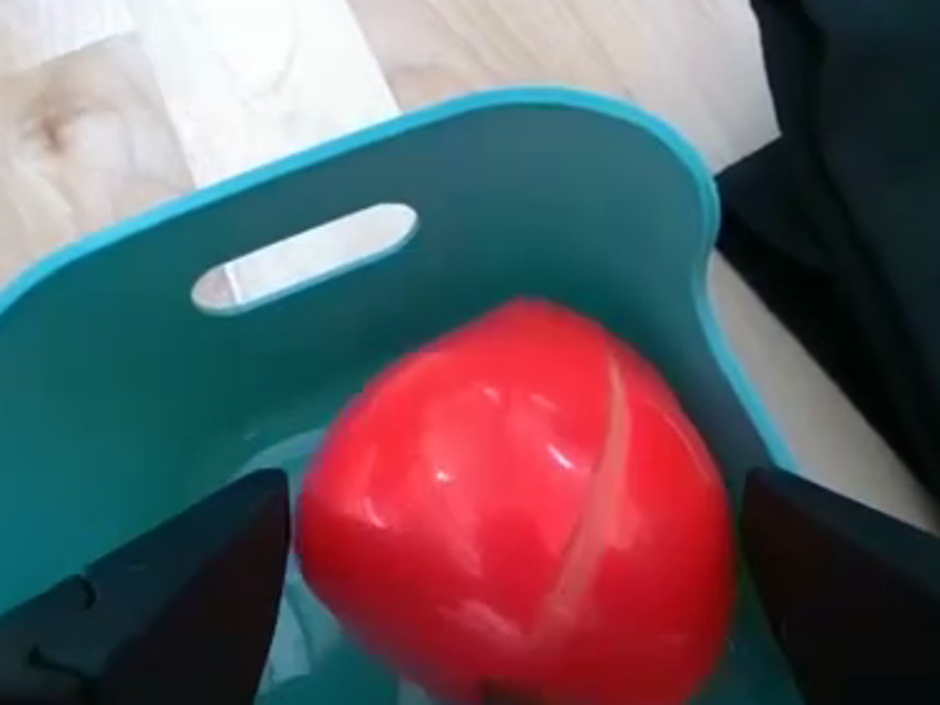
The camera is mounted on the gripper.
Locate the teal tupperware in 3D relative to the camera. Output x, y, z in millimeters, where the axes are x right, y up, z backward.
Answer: -48, -4, -116
